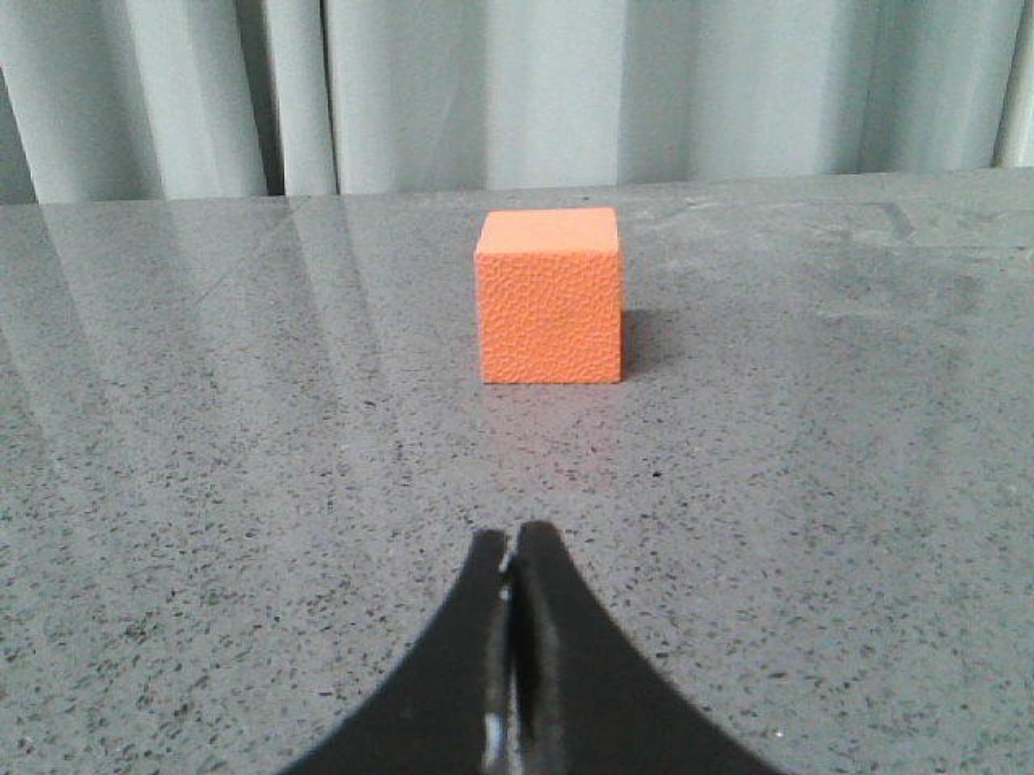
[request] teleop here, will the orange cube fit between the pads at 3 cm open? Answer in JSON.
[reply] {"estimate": false}
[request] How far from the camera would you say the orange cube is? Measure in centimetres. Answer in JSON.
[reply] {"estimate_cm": 32.4}
